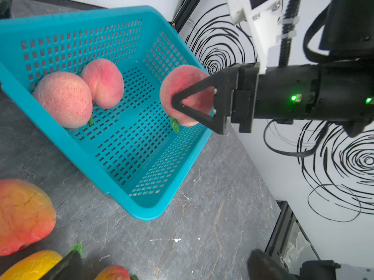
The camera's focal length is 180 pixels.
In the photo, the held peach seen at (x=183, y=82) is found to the right of the gripper.
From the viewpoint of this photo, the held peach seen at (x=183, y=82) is 237 mm away.
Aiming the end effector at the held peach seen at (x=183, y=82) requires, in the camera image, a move up.
